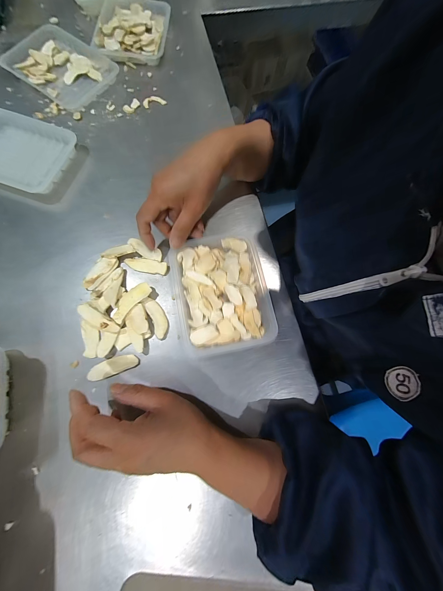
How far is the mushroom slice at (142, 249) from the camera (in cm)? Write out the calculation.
Edge pixels: (127, 241), (162, 258)
Real size ≈ 5.8 cm
Size in pixels = √((162 - 127)² + (258 - 241)²) = 39 px
Focal length ≈ 210 px
Depth = focal length · real size / size in pixels = 210 · 5.8 / 39 = 31.2 cm
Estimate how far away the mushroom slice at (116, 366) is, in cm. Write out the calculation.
Edge pixels: (87, 377), (138, 357)
Real size ≈ 7.3 cm
Size in pixels = √((138 - 87)² + (377 - 357)²) = 55 px
Depth = focal length · real size / size in pixels = 210 · 7.3 / 55 = 27.9 cm
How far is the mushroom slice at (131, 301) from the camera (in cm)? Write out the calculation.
Edge pixels: (146, 283), (113, 320)
Real size ≈ 6.9 cm
Size in pixels = √((146 - 113)² + (320 - 283)²) = 50 px
Depth = focal length · real size / size in pixels = 210 · 6.9 / 50 = 29.0 cm
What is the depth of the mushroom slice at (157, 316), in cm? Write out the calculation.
Edge pixels: (149, 298), (164, 338)
Real size ≈ 6.1 cm
Size in pixels = √((164 - 149)² + (338 - 298)²) = 43 px
Depth = focal length · real size / size in pixels = 210 · 6.1 / 43 = 29.8 cm
